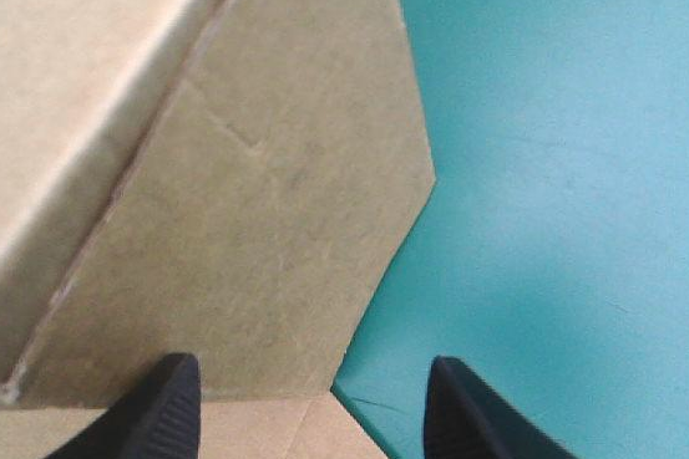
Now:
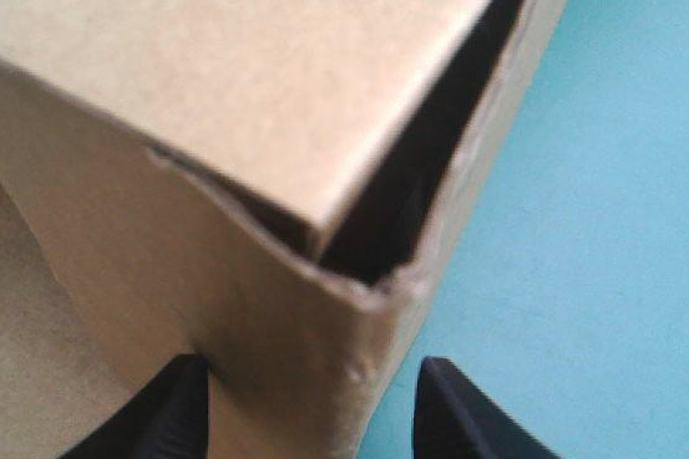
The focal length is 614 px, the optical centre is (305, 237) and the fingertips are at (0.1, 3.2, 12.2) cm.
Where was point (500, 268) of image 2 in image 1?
[536, 95]
